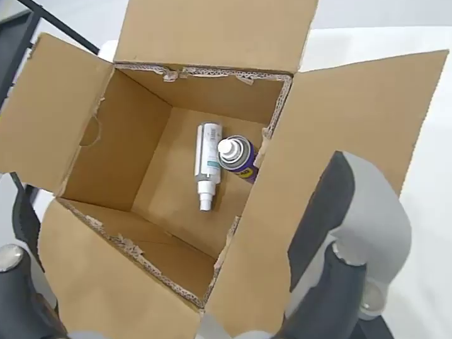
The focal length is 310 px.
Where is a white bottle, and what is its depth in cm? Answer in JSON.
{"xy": [205, 162], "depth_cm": 45.7}
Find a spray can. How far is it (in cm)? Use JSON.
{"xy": [240, 157], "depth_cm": 39.5}
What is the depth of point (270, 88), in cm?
32.6
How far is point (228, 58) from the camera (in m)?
0.330
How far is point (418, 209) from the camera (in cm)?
31.4
